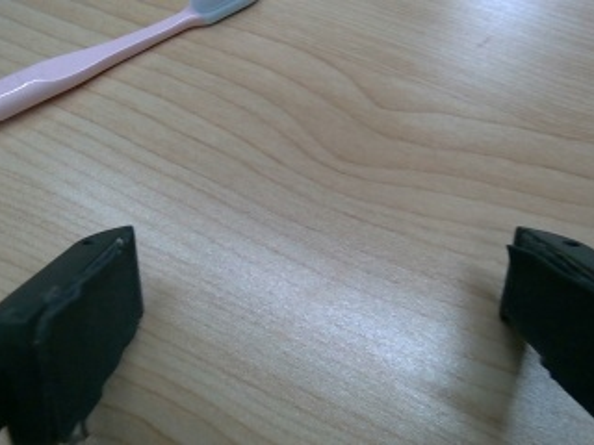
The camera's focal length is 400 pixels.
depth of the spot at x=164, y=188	0.115 m
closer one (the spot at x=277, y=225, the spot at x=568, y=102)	The spot at x=277, y=225
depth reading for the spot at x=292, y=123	0.127 m
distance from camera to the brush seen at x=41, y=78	0.127 m
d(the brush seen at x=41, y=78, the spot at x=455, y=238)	0.136 m
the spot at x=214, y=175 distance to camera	0.117 m
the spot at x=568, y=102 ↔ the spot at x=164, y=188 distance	0.131 m
